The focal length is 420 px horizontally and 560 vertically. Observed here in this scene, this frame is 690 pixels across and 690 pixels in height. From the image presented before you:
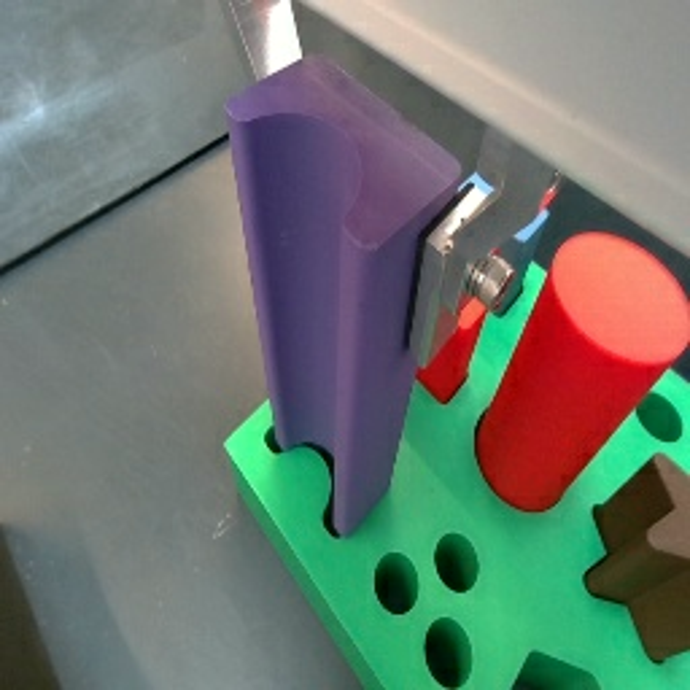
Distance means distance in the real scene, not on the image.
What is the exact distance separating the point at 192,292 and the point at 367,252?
28.4 cm

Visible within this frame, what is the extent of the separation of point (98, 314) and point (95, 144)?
0.134m

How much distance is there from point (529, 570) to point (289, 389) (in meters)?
0.136

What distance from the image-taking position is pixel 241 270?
36.4cm

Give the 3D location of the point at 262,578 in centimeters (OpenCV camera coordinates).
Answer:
(-4.4, 10.4, 24.9)

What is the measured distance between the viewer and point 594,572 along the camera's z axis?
0.646 feet

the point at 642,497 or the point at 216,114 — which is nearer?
the point at 642,497

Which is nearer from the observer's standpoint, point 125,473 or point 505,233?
point 505,233

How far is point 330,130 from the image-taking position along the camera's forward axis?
11.8 cm

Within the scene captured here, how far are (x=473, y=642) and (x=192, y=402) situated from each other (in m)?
0.213

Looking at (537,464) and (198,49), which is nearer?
(537,464)

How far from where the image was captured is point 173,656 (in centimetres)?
22.9

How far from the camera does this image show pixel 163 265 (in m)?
0.366

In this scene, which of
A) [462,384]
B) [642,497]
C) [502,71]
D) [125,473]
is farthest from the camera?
[125,473]

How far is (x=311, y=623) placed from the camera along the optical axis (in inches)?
9.39

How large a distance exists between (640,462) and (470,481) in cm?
9.9

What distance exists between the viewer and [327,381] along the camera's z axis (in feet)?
0.631

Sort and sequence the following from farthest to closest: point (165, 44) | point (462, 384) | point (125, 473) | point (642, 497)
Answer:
point (165, 44)
point (125, 473)
point (462, 384)
point (642, 497)

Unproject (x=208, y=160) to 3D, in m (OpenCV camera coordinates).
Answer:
(-0.134, -0.144, 0.437)

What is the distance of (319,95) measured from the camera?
0.122 m

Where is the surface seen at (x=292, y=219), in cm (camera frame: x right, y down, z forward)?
(-1.5, -3.2, 14.2)

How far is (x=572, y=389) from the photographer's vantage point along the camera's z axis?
16.0 cm

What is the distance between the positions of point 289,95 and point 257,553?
204 millimetres
